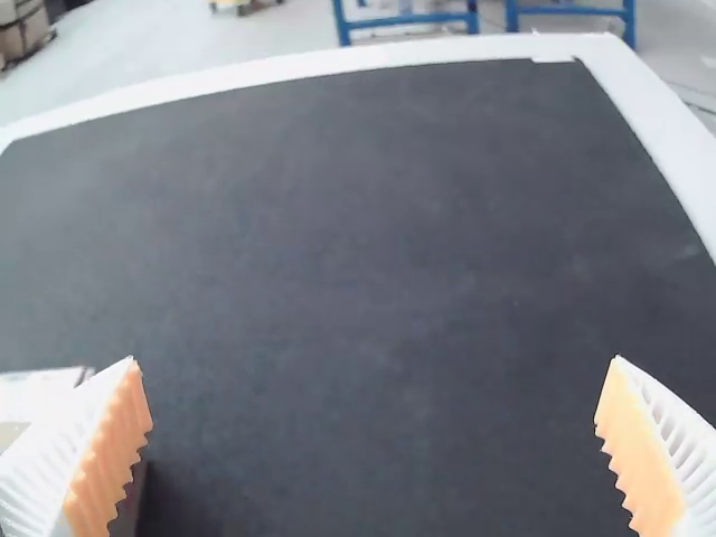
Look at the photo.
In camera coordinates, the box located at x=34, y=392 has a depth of 30.5 cm.
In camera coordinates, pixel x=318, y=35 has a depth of 296.0 cm.
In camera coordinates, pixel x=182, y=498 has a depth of 35.0 cm.
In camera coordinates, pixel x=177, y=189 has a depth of 66.3 cm.
